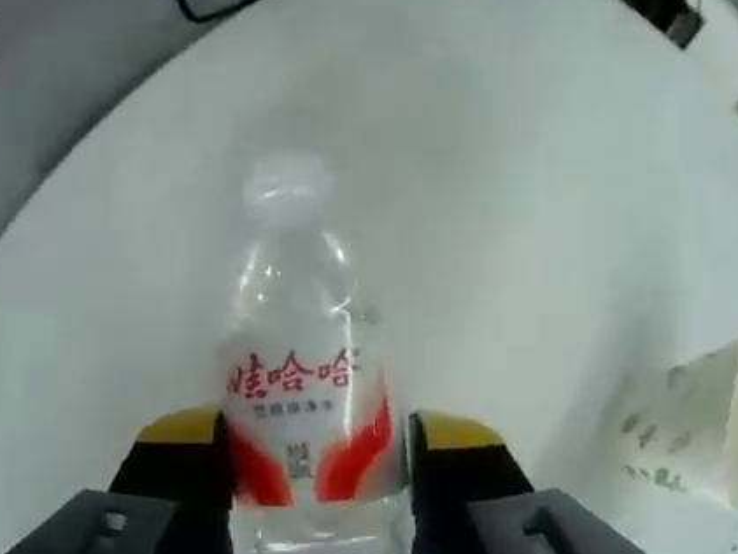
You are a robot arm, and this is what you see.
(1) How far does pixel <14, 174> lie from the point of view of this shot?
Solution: Roughly 6.0 in from the viewpoint.
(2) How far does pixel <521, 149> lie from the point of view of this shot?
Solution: Roughly 7.4 in from the viewpoint.
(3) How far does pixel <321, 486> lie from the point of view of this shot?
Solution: Roughly 3.2 in from the viewpoint.
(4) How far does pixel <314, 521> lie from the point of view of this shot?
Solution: Roughly 3.2 in from the viewpoint.
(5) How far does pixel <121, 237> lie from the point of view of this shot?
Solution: Roughly 5.8 in from the viewpoint.
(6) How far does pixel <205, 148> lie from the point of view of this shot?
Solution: Roughly 6.6 in from the viewpoint.
